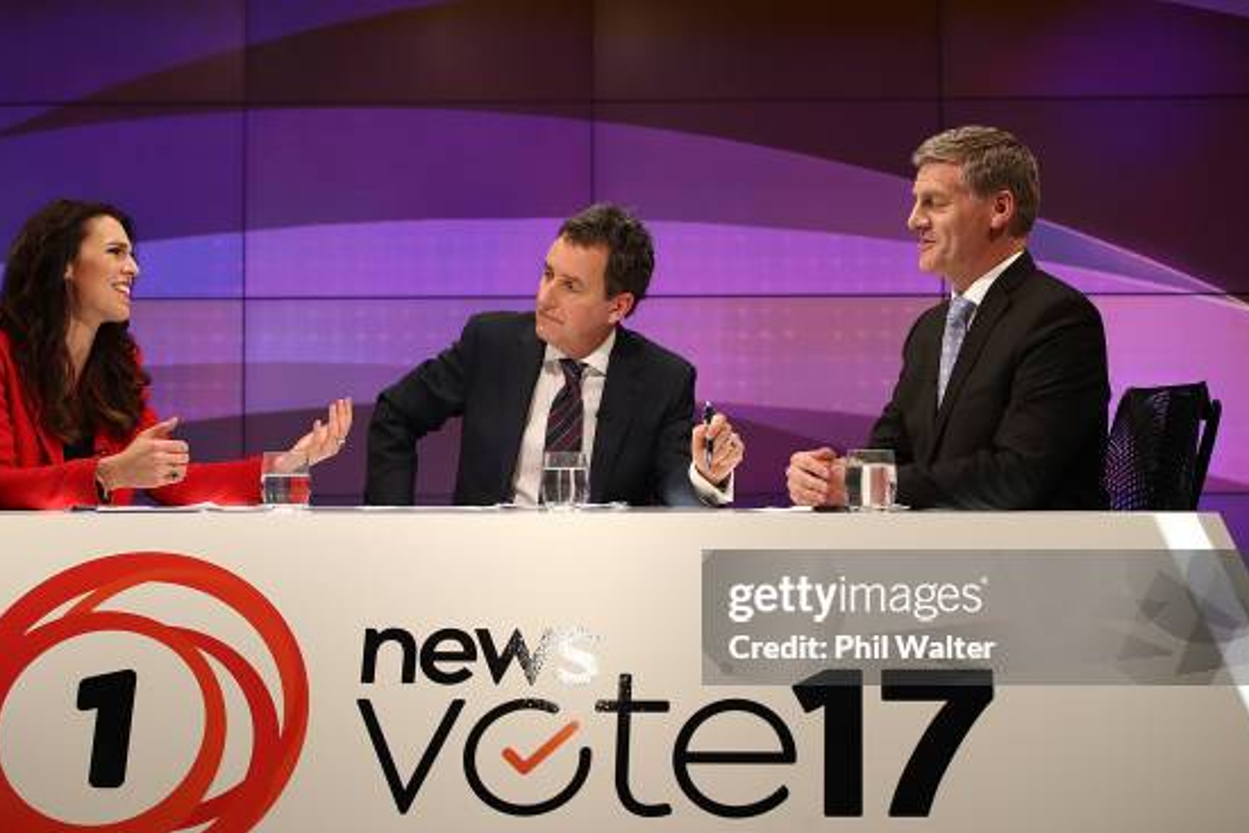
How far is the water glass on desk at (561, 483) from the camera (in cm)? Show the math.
Edge pixels: (565, 451), (565, 507)
True size ≈ 9.5 cm
Size in the image = 507 − 451 = 56 px
Focal length ≈ 3210 px
Depth = focal length × true size / size in the image = 3210 × 9.5 / 56 = 544.6 cm
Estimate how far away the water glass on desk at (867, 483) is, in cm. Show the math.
Edge pixels: (870, 449), (870, 510)
True size ≈ 9.7 cm
Size in the image = 510 − 449 = 61 px
Depth = focal length × true size / size in the image = 3210 × 9.7 / 61 = 510.4 cm
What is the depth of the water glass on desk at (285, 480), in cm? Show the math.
Edge pixels: (286, 453), (286, 506)
True size ≈ 9.0 cm
Size in the image = 506 − 453 = 53 px
Depth = focal length × true size / size in the image = 3210 × 9.0 / 53 = 545.1 cm
